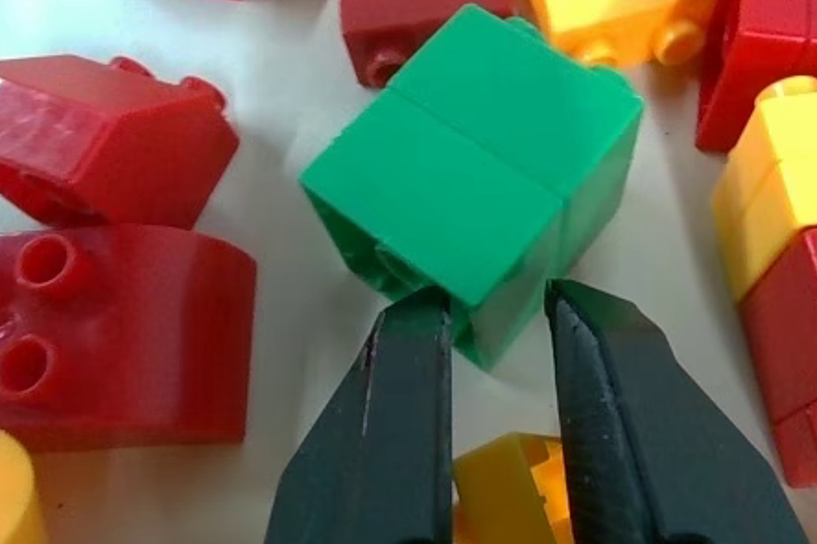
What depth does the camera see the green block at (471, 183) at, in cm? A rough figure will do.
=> 10 cm
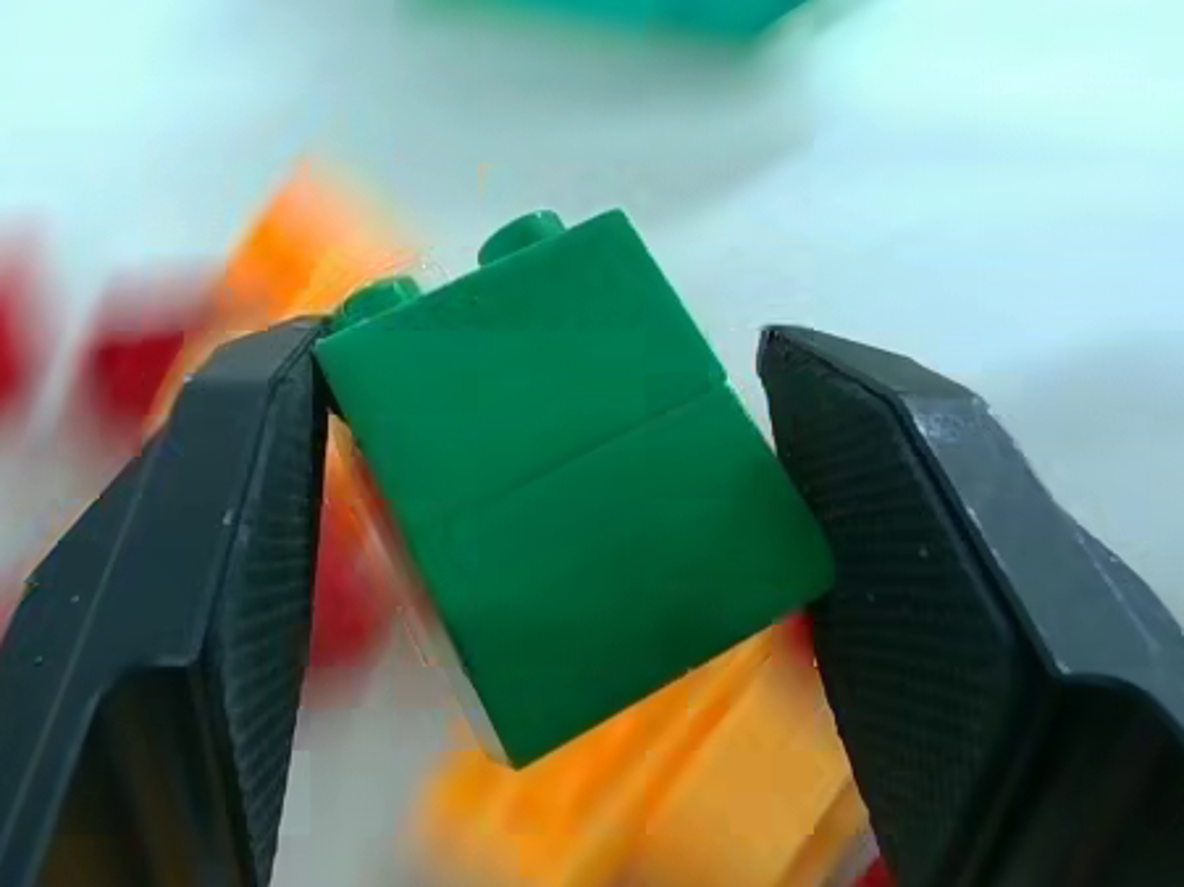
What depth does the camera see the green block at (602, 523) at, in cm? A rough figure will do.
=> 9 cm
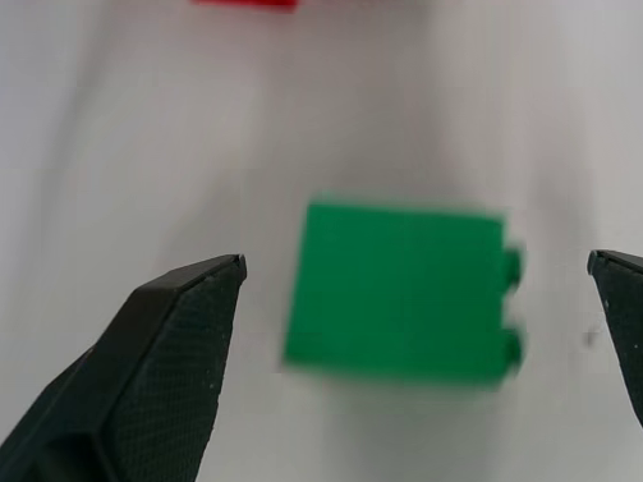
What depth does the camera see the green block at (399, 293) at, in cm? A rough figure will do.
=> 10 cm
